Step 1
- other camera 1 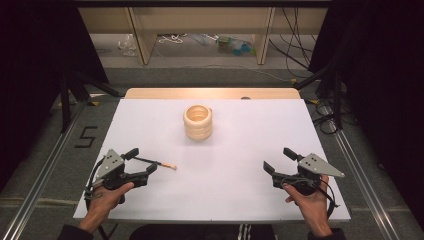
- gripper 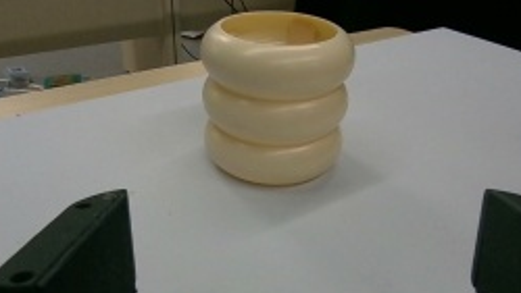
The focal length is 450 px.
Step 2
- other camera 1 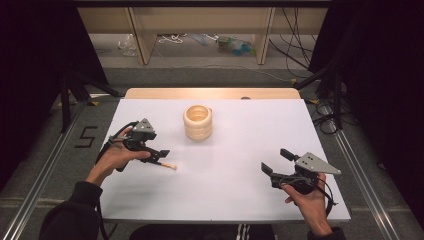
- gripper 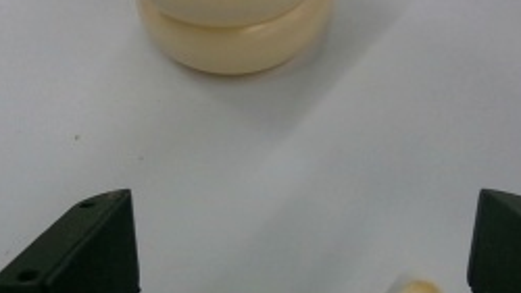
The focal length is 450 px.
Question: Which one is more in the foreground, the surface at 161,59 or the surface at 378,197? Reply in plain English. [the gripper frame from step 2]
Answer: When the surface at 161,59 and the surface at 378,197 are compared by distance to the camera, the closer is the surface at 378,197.

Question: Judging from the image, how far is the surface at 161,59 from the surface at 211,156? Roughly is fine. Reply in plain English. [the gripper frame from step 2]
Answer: The distance of the surface at 161,59 from the surface at 211,156 is about 7 cm.

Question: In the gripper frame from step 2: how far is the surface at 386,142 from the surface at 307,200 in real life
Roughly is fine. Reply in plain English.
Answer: In the real scene, the surface at 307,200 and the surface at 386,142 are separated by 5 cm, point to point.

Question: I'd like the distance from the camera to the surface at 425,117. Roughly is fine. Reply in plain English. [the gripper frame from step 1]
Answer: The depth of the surface at 425,117 is 43 cm.

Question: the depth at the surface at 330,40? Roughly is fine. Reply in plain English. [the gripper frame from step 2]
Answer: The surface at 330,40 is at a depth of 25 cm.

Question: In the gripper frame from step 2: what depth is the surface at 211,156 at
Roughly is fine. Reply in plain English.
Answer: In camera coordinates, the surface at 211,156 has a depth of 21 cm.

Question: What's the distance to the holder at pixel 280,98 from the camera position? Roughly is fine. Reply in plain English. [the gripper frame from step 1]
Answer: The photo places the holder at pixel 280,98 at a depth of 28 cm.

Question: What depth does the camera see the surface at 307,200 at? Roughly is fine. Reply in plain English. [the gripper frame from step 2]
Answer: The surface at 307,200 lies at roughly 20 cm from the camera.

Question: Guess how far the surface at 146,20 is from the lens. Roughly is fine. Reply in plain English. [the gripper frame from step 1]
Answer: The depth at the surface at 146,20 is 172 cm.

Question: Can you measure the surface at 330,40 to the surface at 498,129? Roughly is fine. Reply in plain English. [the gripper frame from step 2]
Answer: The estimated distance from the surface at 498,129 to the surface at 330,40 is 10 cm.

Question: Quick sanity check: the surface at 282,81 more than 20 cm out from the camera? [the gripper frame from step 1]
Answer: yes

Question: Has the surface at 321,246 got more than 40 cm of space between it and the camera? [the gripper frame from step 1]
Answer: no

